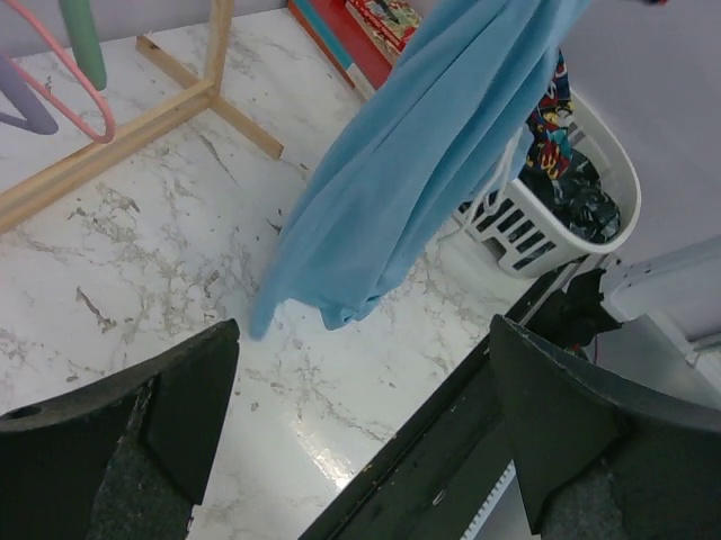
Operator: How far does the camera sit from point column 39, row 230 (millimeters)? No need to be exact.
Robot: I'd say 502 mm.
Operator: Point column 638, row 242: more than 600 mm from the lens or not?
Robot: Yes.
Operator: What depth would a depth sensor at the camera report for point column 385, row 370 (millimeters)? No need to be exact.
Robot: The depth is 594 mm.
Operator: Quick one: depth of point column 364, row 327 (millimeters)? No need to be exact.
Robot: 609 mm, roughly.
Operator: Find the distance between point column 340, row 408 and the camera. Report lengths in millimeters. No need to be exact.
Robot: Point column 340, row 408 sits about 547 mm away.
